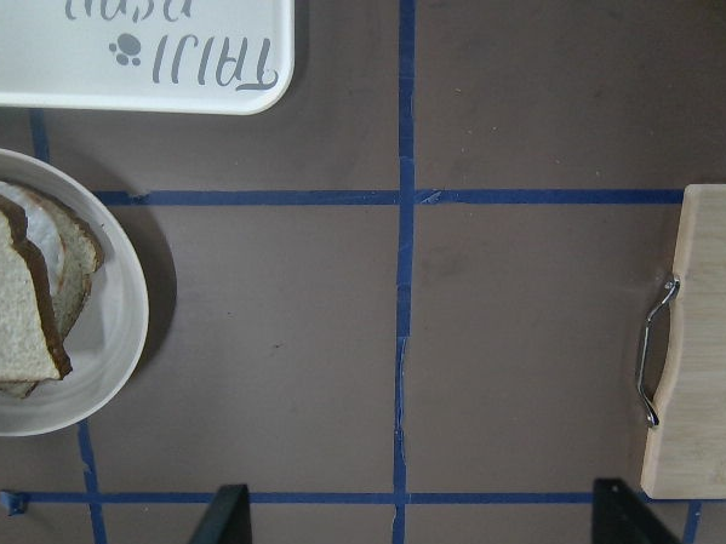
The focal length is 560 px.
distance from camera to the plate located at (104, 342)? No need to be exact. The depth is 16 in.
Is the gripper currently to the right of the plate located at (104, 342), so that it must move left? Yes
